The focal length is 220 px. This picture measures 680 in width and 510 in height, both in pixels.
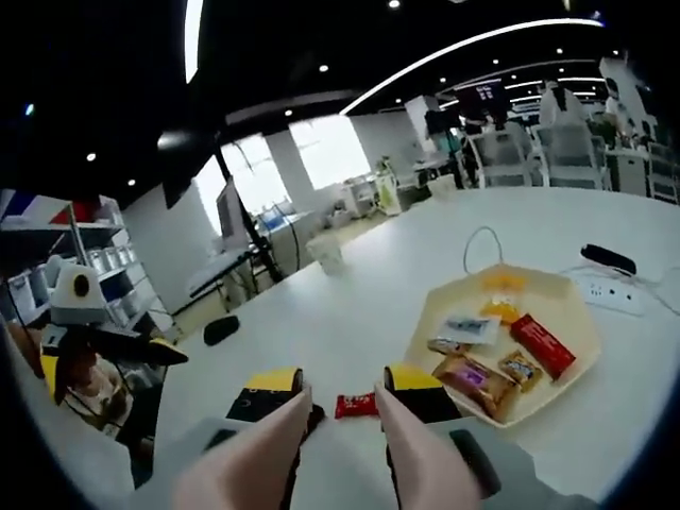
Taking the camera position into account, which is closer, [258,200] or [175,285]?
[175,285]

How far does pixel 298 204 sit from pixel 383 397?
490.4 cm

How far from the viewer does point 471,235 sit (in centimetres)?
42.8

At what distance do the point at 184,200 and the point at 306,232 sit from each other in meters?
3.129

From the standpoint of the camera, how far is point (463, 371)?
0.160m

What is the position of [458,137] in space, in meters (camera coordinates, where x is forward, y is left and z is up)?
(2.923, -1.887, 2.063)

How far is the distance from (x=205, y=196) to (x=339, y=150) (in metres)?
3.215

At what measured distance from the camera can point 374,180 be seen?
3829 mm

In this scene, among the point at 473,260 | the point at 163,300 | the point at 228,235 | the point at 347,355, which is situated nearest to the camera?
the point at 347,355

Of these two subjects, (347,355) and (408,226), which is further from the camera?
(408,226)

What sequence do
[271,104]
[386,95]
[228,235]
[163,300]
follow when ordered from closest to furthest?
1. [228,235]
2. [271,104]
3. [163,300]
4. [386,95]

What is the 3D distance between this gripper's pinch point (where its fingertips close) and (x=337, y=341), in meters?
0.205

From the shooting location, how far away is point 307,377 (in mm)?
274

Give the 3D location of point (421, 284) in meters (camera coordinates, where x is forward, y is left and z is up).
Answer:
(0.362, -0.131, -0.035)

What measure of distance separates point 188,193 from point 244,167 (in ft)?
4.311

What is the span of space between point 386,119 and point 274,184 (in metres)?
3.611

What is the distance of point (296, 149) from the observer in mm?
4536

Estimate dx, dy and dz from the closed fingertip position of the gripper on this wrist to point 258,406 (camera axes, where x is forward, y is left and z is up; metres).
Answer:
(-0.067, 0.040, 0.008)

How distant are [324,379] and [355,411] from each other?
0.082 m

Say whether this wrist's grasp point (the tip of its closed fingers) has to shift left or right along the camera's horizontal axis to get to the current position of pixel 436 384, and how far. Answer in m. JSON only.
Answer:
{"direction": "right", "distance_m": 0.030}

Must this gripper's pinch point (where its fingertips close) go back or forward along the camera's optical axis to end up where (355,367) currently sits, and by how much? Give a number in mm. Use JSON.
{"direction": "forward", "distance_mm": 132}

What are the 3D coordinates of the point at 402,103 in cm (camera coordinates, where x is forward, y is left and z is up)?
(481.8, -158.8, 431.8)

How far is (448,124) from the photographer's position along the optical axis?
2857 mm

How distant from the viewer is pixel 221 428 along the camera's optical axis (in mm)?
46

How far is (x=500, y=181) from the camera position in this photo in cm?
143.6

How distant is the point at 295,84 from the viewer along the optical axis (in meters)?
2.864
